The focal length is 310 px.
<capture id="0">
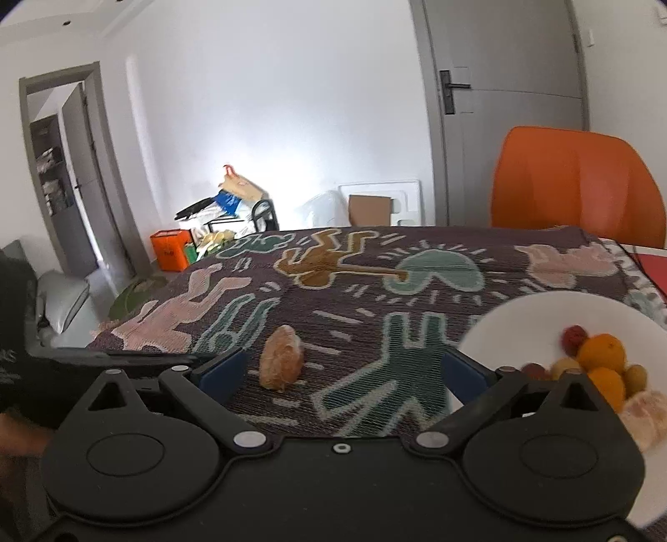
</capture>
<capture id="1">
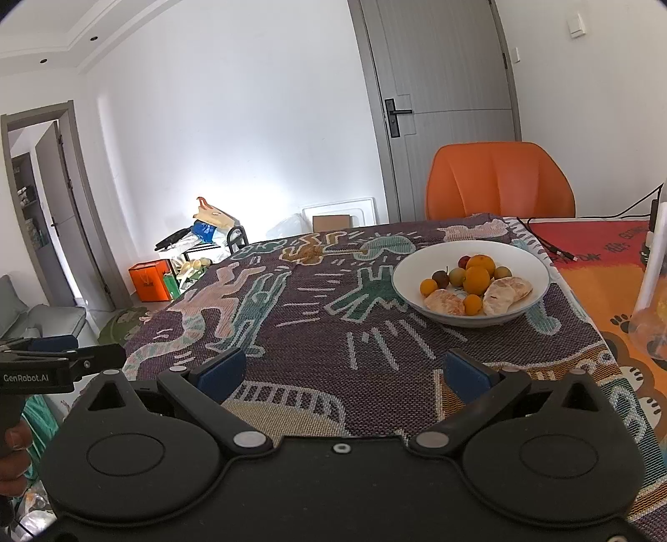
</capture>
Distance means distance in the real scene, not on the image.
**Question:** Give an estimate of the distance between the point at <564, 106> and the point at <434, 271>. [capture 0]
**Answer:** 151.1 cm

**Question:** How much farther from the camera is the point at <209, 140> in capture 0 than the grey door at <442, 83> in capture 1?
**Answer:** 39.1 cm

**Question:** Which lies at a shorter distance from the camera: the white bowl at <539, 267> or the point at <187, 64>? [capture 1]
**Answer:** The white bowl at <539, 267>

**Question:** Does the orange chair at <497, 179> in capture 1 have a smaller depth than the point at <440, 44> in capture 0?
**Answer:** Yes

